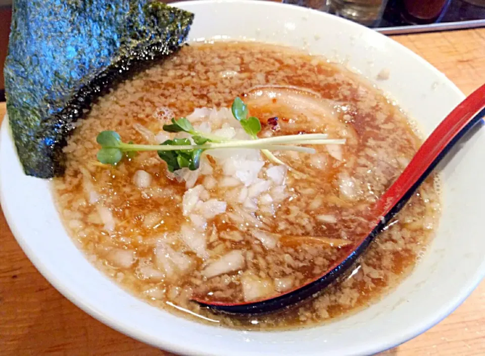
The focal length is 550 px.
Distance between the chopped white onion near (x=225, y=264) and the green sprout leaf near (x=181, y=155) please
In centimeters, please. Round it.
The distance is about 5 centimetres.
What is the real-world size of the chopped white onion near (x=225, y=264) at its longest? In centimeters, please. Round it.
Roughly 2 centimetres.
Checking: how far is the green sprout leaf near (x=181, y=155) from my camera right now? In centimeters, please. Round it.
Looks like 23 centimetres.
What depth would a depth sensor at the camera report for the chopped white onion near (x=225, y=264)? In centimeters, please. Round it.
The camera is 22 centimetres from the chopped white onion near (x=225, y=264).
